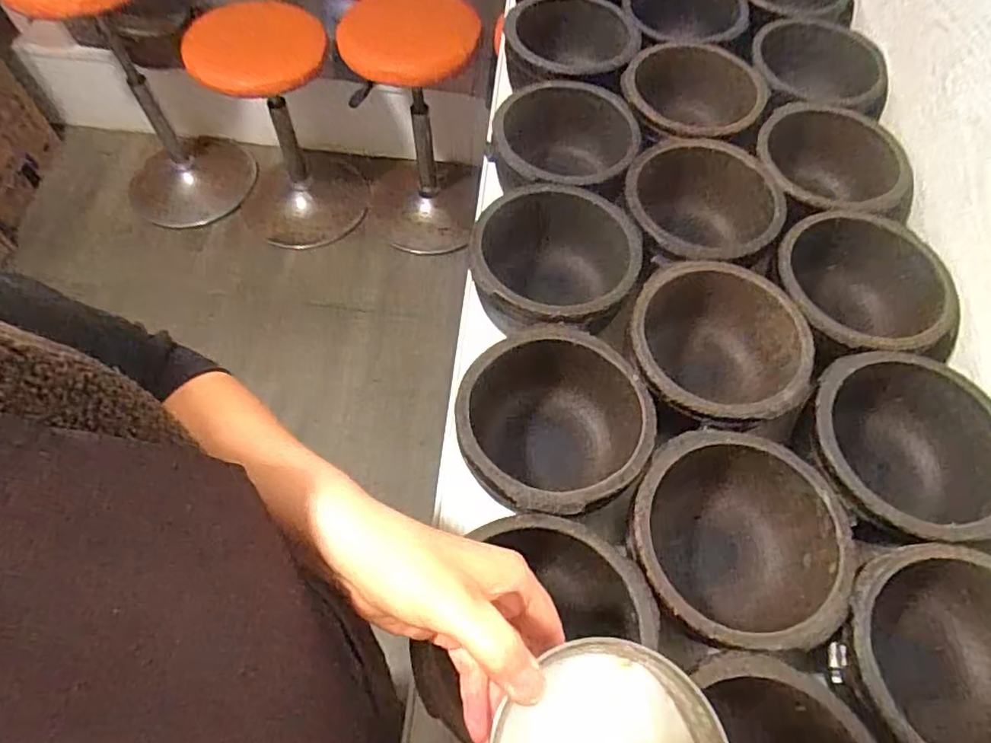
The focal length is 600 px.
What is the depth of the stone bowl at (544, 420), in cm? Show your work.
Endpoints: (454, 420), (657, 420)
True size ≈ 16.7 cm
Size in the image = 657 - 454 = 203 px
Distance from the camera = focal length · true size / size in the image = 600 · 16.7 / 203 = 49.4 cm
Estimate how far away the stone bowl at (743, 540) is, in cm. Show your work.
Endpoints: (630, 540), (854, 542)
True size ≈ 16.9 cm
Size in the image = √((854 - 630)² + (542 - 540)²) = 224 px
Distance from the camera = focal length · true size / size in the image = 600 · 16.9 / 224 = 45.3 cm
